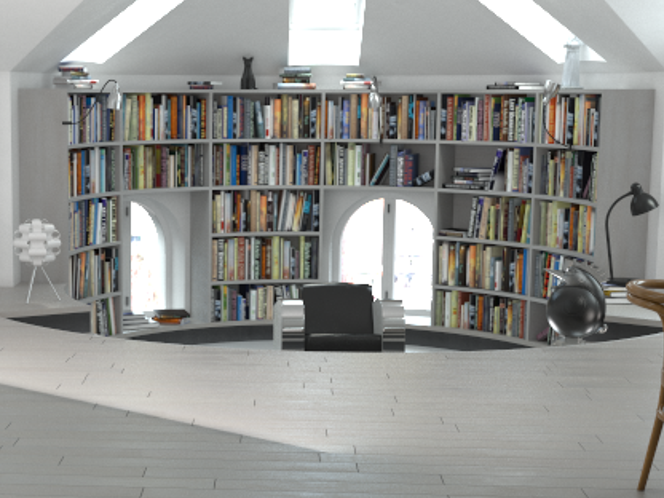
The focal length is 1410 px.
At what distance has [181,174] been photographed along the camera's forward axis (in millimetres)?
11295

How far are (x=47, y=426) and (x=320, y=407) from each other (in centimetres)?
119

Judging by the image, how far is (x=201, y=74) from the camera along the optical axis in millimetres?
11606

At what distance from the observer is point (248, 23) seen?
36.4 feet

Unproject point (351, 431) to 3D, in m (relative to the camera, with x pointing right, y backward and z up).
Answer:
(0.08, -5.64, -0.73)

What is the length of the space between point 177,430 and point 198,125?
604 centimetres

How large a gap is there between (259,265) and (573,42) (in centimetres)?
303

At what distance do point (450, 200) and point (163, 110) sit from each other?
244 centimetres

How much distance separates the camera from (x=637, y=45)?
9375 millimetres

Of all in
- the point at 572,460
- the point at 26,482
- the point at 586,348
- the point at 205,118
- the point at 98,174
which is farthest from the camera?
the point at 205,118

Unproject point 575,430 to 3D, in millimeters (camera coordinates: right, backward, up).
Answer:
(963, -5790, -727)

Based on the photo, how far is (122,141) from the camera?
10.7m

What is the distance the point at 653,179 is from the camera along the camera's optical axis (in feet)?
32.4

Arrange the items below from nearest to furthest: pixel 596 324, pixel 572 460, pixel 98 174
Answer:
pixel 572 460 < pixel 596 324 < pixel 98 174

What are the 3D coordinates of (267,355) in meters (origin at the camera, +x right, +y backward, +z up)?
(-0.33, -7.27, -0.54)

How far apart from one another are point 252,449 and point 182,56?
643cm

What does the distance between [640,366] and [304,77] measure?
510 cm

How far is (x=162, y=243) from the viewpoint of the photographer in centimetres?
2108

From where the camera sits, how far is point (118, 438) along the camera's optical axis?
542cm

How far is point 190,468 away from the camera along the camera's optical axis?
502cm

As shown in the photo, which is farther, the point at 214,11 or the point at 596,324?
the point at 214,11

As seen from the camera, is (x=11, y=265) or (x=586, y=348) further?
(x=11, y=265)
